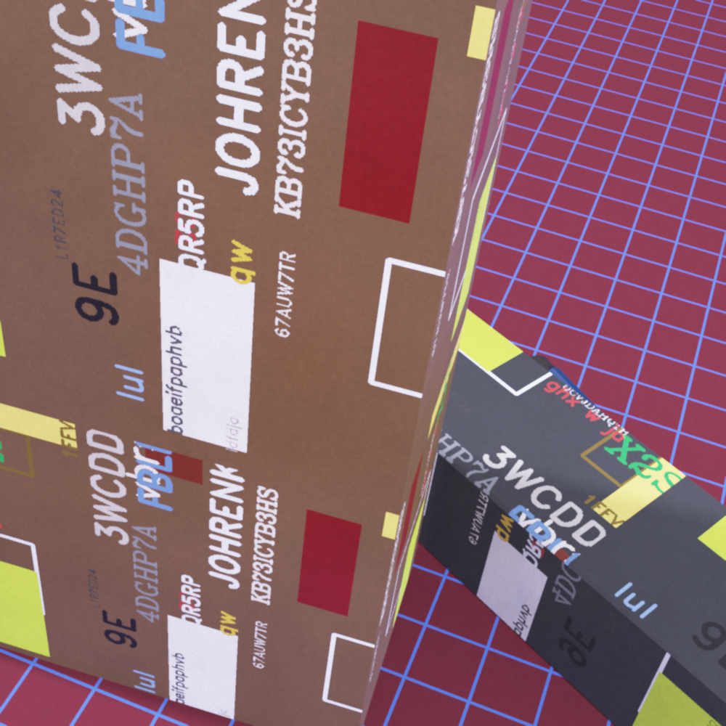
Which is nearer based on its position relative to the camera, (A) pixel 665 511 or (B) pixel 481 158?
(B) pixel 481 158

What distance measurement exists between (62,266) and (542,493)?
13.5cm

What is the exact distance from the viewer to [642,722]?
26.3cm

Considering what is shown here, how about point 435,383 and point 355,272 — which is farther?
point 435,383

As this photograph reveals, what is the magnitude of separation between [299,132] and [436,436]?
4.34 inches

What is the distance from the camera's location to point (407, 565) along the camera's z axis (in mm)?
274

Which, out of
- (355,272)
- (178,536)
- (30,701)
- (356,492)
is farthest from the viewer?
(30,701)

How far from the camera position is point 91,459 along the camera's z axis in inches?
8.48

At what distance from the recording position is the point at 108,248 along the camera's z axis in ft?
0.590

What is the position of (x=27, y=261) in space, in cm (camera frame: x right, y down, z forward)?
(-5.4, -1.6, 18.7)

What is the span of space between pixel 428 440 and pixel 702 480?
0.135 m

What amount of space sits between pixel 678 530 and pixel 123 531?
12.8 centimetres

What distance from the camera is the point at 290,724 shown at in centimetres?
25.7

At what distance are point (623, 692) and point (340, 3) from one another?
18.0cm

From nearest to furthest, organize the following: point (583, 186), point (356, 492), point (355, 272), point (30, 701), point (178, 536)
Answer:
1. point (355, 272)
2. point (356, 492)
3. point (178, 536)
4. point (30, 701)
5. point (583, 186)

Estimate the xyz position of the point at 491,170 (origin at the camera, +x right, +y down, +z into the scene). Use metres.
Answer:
(0.023, -0.034, 0.206)

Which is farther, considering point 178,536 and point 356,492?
point 178,536

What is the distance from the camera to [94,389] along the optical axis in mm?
202

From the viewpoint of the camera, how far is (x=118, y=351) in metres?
0.194

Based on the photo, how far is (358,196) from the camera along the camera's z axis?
161 mm

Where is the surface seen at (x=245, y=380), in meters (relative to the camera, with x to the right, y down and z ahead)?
(-0.019, 0.003, 0.191)

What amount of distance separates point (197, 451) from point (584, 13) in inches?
16.11

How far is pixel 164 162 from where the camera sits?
16.6 cm
